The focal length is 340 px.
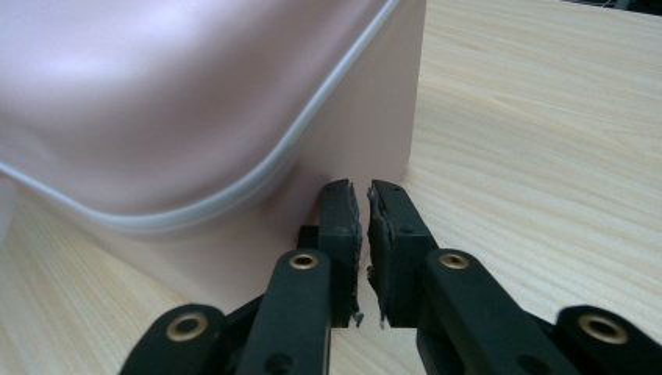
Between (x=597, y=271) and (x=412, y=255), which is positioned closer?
(x=412, y=255)

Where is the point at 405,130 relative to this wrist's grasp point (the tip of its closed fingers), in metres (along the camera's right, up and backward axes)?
(0.032, 0.038, -0.075)

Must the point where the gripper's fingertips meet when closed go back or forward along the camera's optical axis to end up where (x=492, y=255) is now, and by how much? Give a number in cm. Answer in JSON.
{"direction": "forward", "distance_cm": 7.1}

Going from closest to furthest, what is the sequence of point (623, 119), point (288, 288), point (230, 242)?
point (288, 288)
point (230, 242)
point (623, 119)

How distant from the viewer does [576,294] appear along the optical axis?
6.50 inches

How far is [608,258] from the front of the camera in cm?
17.4

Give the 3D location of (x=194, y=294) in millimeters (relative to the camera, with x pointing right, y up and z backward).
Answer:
(-58, -46, -145)

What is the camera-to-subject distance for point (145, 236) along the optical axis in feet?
0.25

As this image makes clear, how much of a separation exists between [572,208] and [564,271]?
0.04m

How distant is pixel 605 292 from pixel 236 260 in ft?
0.58

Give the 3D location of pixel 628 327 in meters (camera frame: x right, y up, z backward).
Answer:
(0.049, -0.023, -0.056)

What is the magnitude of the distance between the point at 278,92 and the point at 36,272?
0.775 ft

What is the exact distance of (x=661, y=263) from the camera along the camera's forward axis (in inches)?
6.66

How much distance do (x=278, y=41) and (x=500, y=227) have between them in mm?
170

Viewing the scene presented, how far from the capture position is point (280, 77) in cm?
7.6

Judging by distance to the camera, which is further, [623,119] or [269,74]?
[623,119]

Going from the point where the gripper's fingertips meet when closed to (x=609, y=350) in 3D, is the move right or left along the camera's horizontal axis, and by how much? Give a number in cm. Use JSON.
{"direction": "right", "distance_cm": 3.4}

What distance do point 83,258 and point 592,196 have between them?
1.036 feet

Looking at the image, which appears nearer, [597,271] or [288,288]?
[288,288]

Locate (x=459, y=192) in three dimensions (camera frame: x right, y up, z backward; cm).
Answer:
(8.0, -0.4, -21.1)

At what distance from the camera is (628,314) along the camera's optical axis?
0.515 ft

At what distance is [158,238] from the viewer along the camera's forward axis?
0.254ft

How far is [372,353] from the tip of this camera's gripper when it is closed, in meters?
0.09

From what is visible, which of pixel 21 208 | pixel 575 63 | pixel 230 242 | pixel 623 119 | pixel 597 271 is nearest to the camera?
pixel 230 242

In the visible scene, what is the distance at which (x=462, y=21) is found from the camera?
0.33 m

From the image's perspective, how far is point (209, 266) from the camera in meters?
0.09

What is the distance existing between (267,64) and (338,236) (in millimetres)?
41
